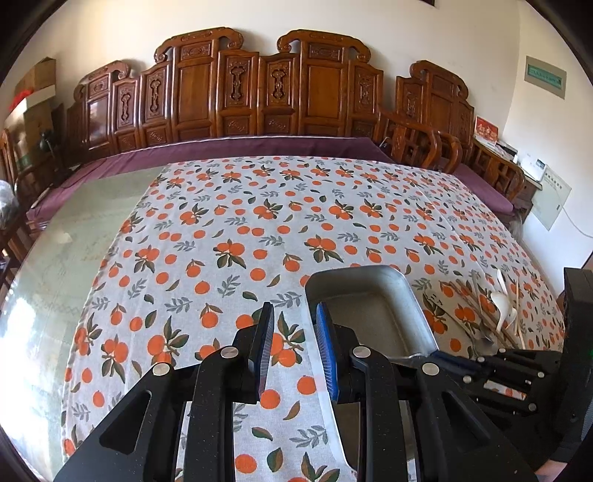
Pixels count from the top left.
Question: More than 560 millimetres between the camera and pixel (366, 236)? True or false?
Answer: false

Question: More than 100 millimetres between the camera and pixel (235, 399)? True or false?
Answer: false

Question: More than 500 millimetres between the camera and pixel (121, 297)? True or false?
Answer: false

